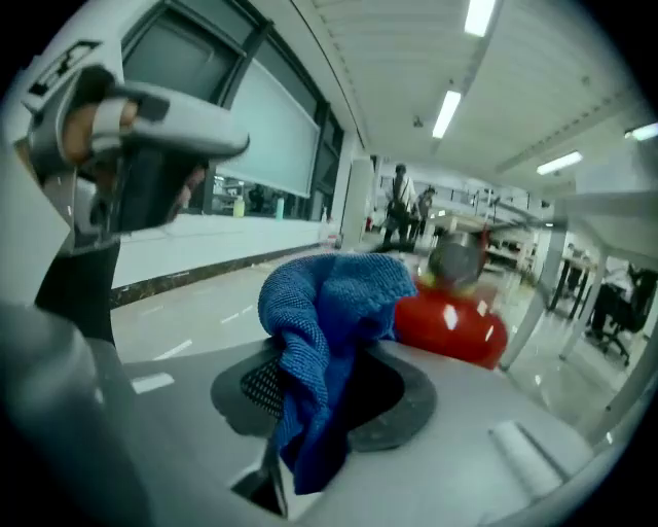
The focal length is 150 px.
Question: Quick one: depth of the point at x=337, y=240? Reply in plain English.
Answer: About 225 centimetres.

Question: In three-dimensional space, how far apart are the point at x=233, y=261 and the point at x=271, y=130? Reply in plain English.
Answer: Roughly 143 centimetres.

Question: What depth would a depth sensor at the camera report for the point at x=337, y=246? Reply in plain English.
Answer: Looks like 229 centimetres.

